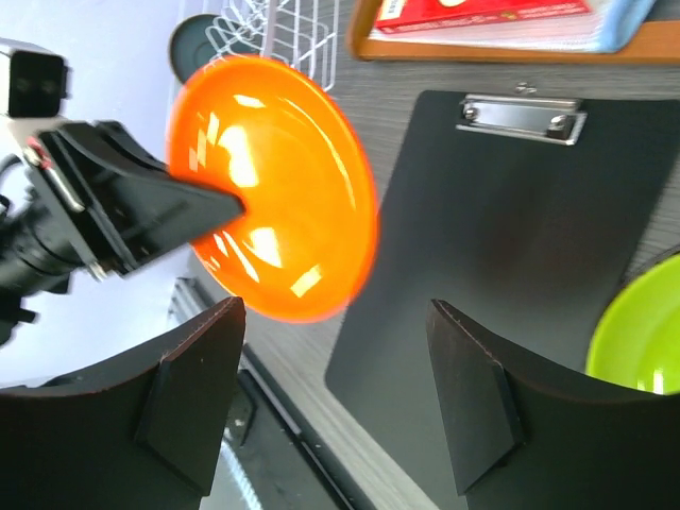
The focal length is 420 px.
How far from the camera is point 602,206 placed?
24.8cm

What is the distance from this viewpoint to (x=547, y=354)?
0.26 metres

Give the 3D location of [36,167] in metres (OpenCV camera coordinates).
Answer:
(-0.182, -0.052, 0.245)

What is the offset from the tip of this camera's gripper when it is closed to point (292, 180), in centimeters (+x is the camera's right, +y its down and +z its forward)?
(-2.5, -6.0, 8.9)

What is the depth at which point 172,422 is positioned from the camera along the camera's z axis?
87mm

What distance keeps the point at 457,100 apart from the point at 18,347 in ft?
2.73

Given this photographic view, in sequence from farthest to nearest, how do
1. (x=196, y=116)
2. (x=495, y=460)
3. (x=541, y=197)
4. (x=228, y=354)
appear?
(x=541, y=197), (x=196, y=116), (x=228, y=354), (x=495, y=460)

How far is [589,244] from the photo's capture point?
0.825 ft

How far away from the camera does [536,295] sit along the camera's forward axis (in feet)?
0.90

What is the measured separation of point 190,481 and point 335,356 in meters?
0.34

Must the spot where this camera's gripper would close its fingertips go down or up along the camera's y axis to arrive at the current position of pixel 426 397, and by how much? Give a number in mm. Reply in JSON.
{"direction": "down", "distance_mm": 97}

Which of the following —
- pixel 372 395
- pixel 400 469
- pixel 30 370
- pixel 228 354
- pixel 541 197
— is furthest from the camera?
pixel 30 370

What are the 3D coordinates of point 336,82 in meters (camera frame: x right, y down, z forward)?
(-0.006, -0.203, 0.489)

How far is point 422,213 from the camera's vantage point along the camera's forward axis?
1.183 feet

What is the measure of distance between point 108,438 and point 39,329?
85.6cm

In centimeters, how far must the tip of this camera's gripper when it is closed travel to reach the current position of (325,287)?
9.0

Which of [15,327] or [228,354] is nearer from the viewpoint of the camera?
[228,354]

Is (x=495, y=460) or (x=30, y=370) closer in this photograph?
(x=495, y=460)

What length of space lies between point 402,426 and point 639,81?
29.7 centimetres

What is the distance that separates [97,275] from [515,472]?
258 mm

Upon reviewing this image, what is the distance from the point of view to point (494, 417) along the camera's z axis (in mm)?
83

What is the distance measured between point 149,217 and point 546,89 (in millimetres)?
281

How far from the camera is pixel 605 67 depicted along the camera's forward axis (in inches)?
10.09

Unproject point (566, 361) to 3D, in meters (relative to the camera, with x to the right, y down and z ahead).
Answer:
(0.138, 0.066, 0.254)

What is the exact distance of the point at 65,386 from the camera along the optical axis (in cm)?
6.7

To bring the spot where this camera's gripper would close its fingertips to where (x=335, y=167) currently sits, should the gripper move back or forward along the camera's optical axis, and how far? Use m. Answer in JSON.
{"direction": "forward", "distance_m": 0.065}

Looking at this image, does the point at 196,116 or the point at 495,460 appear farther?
the point at 196,116
